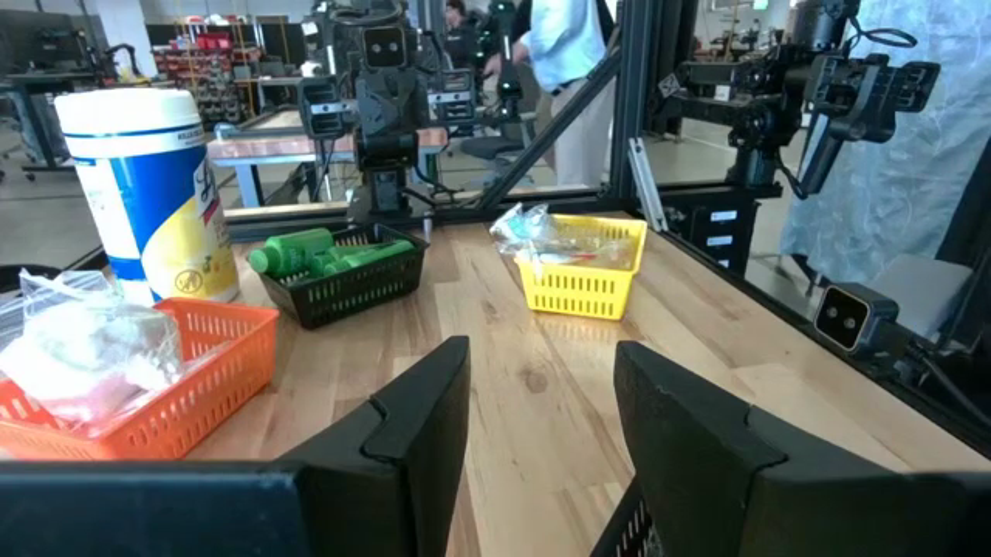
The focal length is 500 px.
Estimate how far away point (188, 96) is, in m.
0.470
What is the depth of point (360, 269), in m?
0.477
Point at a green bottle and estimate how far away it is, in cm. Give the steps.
Pixel: (281, 260)
Edges: (249, 262), (330, 246)
Span in pixels = sqrt((330 - 249)^2 + (262 - 246)^2) = 83 px
Actual span ≈ 8.4 cm
Distance = focal length * actual span / span in pixels = 500 * 8.4 / 83 = 50.6 cm
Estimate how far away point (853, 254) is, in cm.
213.7
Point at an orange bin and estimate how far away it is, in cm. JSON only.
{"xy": [163, 430], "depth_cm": 30.3}
